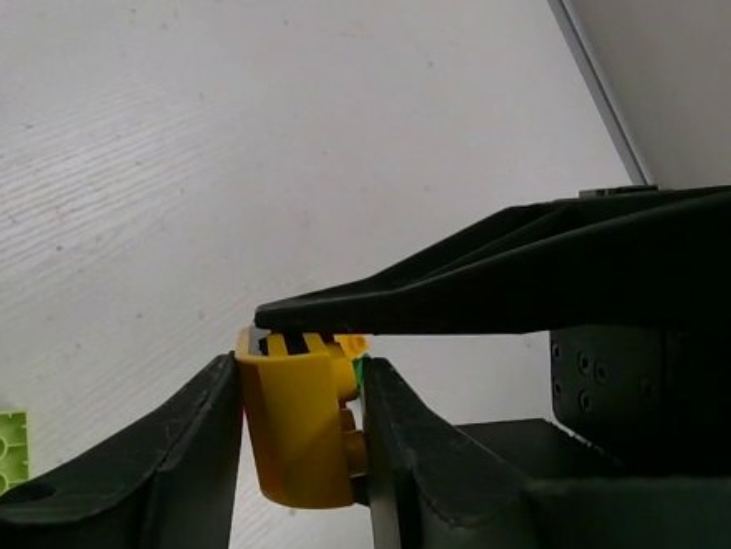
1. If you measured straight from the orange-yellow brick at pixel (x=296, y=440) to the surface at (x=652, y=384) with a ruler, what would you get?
7.4 centimeters
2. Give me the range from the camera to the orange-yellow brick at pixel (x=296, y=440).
12.8 centimeters
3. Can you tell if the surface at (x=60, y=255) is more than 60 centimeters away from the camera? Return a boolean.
False
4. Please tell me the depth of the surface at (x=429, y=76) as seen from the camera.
49.4 centimeters
